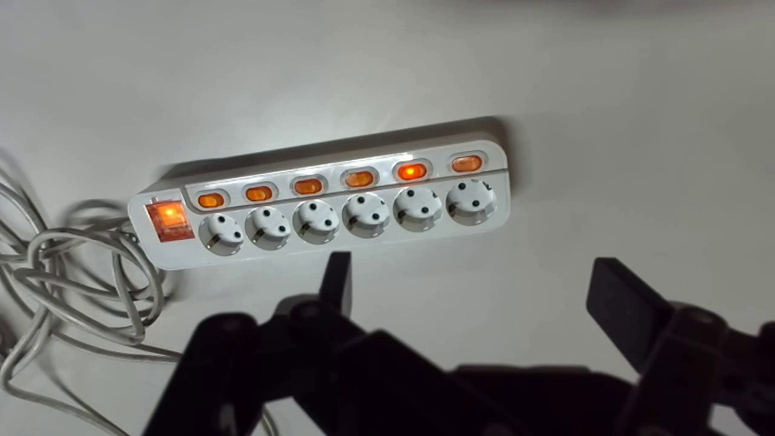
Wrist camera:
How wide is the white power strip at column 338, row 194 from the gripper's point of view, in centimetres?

7.8 cm or so.

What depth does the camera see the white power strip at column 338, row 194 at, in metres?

The camera is 0.352 m from the white power strip at column 338, row 194.

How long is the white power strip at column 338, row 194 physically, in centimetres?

Roughly 31.0 cm.

